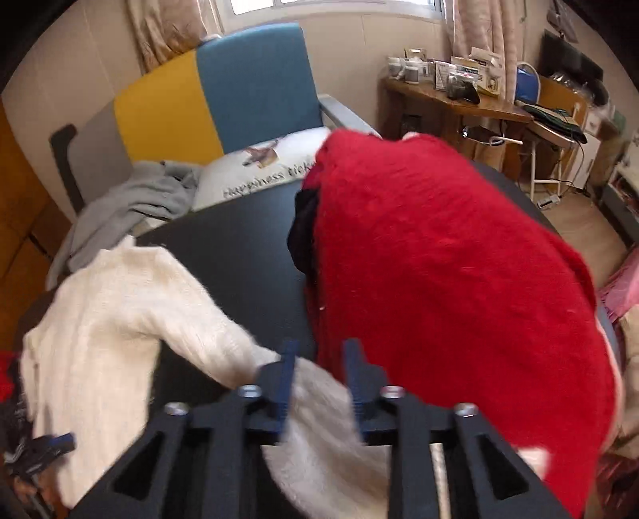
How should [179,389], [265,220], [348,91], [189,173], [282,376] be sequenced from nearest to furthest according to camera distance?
[282,376]
[179,389]
[265,220]
[189,173]
[348,91]

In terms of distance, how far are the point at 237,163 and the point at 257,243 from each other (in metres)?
0.467

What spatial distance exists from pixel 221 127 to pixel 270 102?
199 mm

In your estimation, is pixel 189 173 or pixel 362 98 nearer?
pixel 189 173

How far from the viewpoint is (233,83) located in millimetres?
621

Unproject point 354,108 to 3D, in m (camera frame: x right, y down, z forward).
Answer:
(0.188, -0.866, 1.020)

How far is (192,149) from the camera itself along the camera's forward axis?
0.739 m

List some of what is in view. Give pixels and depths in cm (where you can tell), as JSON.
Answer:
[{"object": "grey garment", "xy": [132, 204]}, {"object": "red fuzzy sweater", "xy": [447, 280]}, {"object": "cluttered wooden desk", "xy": [459, 104], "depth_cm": 56.9}, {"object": "dark table", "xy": [240, 248], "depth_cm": 27.9}, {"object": "dark garment", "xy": [304, 232]}, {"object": "printed cushion", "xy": [260, 172], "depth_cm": 58.6}]

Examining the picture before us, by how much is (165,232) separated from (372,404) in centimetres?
39.5

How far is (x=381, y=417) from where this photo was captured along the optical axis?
0.237 ft

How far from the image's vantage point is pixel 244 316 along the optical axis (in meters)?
0.225

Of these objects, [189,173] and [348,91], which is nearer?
[189,173]

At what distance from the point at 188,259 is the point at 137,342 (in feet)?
0.411

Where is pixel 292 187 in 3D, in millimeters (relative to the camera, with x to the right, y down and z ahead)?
(-36, -133, 337)

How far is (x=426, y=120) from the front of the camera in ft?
3.277

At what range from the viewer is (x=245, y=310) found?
0.748 ft

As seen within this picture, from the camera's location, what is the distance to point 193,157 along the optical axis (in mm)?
757

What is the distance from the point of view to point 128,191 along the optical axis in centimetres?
59.0
